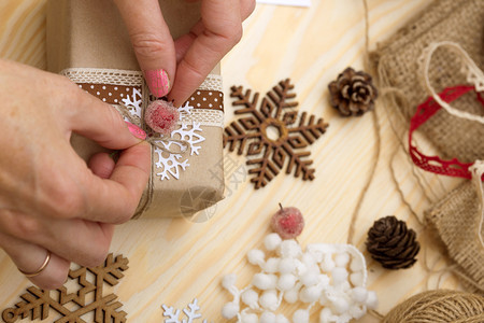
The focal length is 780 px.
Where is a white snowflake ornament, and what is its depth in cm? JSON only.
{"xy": [174, 158], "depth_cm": 50.1}
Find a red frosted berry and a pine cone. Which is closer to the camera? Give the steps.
Red frosted berry: at (161, 116), depth: about 49.0 cm
Pine cone: at (393, 243), depth: about 58.9 cm
Depths: 49.0 < 58.9
Closer to the camera: red frosted berry
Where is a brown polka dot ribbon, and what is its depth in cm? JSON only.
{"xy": [128, 90], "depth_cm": 50.1}
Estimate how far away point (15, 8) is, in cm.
57.7
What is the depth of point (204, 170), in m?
0.505
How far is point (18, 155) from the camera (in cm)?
40.1
